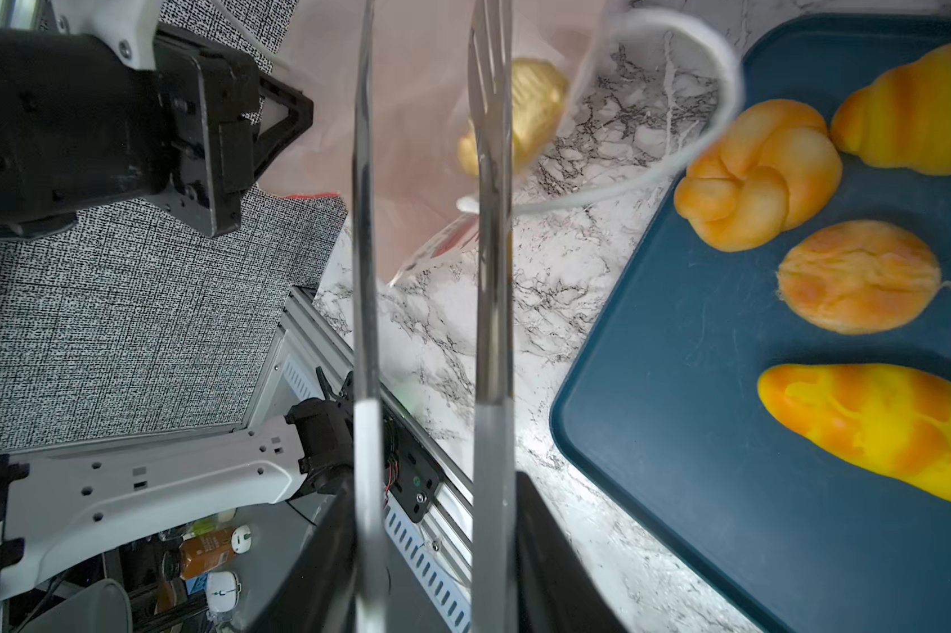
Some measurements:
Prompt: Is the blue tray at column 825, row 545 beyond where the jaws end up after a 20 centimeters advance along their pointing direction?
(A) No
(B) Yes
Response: (A)

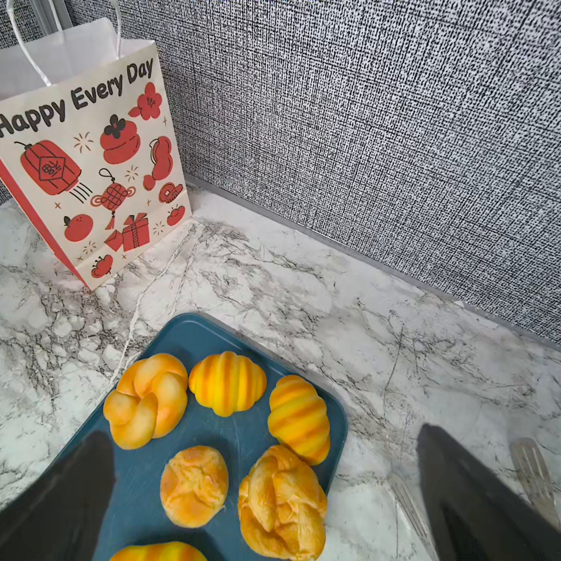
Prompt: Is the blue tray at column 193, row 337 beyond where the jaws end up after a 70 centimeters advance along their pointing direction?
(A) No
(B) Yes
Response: (A)

